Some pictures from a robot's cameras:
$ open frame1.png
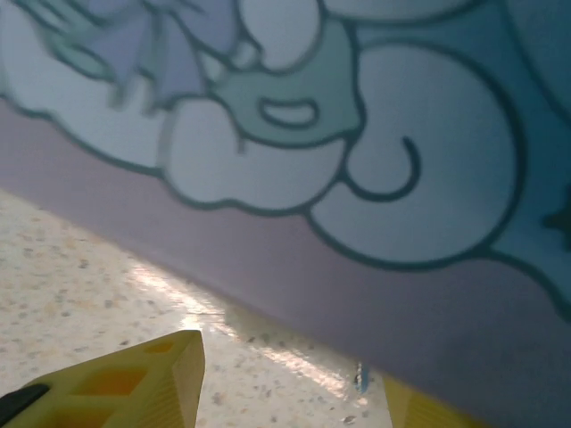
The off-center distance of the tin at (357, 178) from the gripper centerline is 0.6 centimetres right.
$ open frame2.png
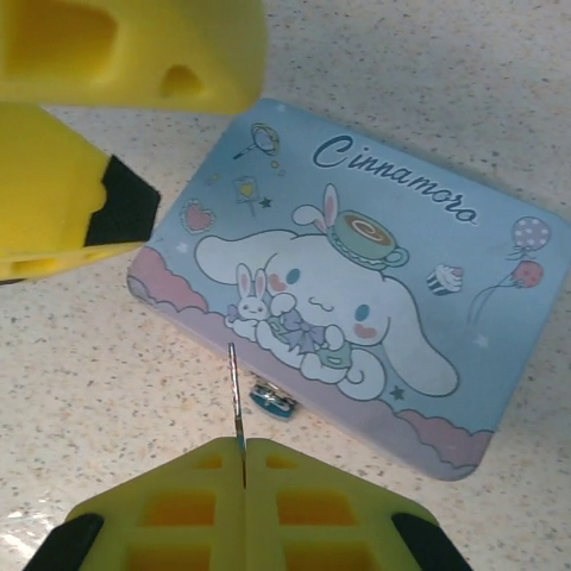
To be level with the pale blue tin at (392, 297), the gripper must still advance 11.4 centimetres.
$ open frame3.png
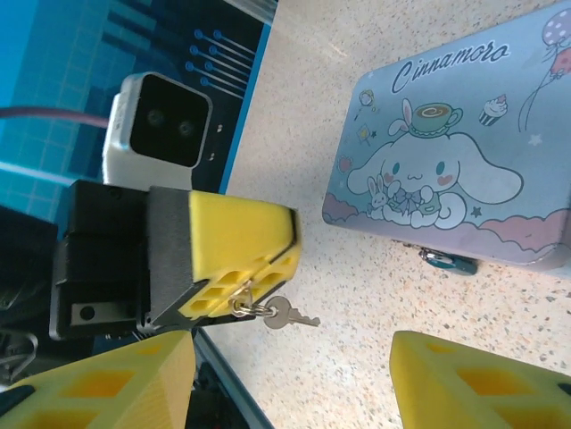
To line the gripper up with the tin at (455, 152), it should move 9.4 centimetres right and 1.8 centimetres up.
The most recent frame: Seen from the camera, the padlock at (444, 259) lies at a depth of 23.2 centimetres.
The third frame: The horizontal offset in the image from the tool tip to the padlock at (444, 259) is 10.3 centimetres right.
